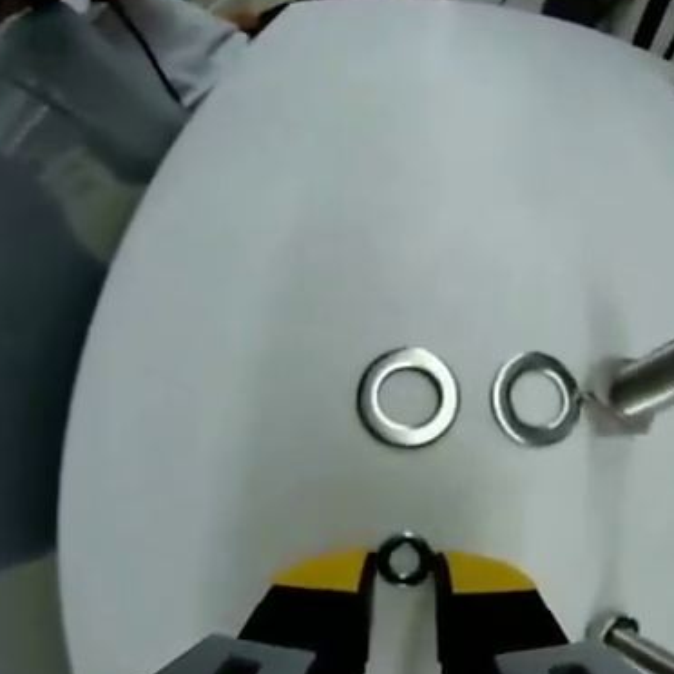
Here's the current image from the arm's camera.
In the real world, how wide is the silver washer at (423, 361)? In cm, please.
3.4cm
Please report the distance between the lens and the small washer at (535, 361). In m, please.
0.138m
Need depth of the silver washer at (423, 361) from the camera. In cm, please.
13.8cm
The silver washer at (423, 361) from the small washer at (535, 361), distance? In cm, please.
4.3cm
